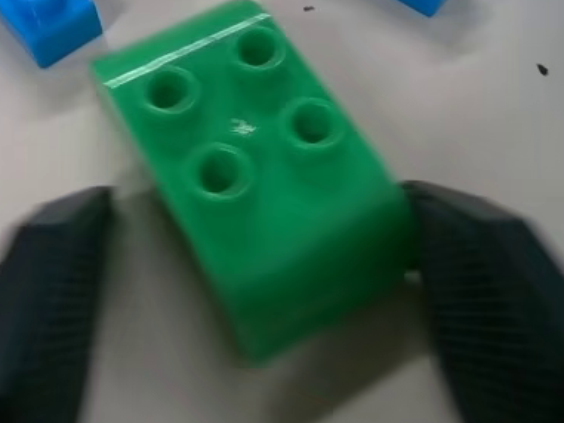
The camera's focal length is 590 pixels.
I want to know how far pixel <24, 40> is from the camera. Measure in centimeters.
10.8
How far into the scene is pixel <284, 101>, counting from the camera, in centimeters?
9.3
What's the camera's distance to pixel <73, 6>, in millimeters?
109
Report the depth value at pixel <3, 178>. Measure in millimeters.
104
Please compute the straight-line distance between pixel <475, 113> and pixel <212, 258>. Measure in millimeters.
65
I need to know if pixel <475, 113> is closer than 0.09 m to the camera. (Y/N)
N
